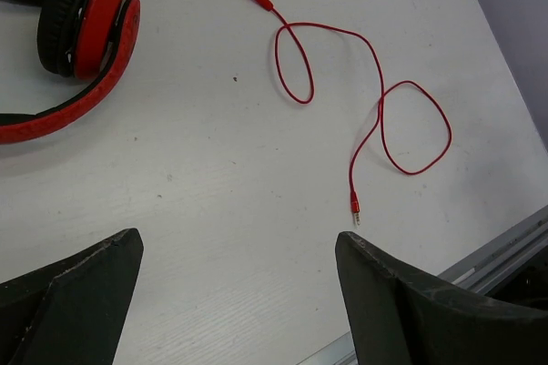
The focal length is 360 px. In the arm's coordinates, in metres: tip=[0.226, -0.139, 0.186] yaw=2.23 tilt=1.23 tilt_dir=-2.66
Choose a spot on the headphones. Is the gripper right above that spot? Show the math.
Headphones: at (89, 17)
Where the gripper would land: (154, 272)
Error right in the picture ≈ -0.074 m
Error up in the picture ≈ 0.160 m
Picture right, in the arm's axes = (cos(yaw), sin(yaw)) = (cos(2.23), sin(2.23)) = (-0.612, 0.790)
Picture up, in the arm's axes = (-sin(yaw), cos(yaw)) = (-0.790, -0.612)
Move = error right × picture right + error up × picture up = -0.074 × (-0.612, 0.790) + 0.160 × (-0.790, -0.612) = (-0.081, -0.156) m
Goal = tip + move = (0.226, -0.139) + (-0.081, -0.156) = (0.145, -0.295) m
Length of the move = √((-0.081)² + (-0.156)²) = 0.176 m
Lined up (within 0.02 m)? 0.176 ≥ 0.02, so no
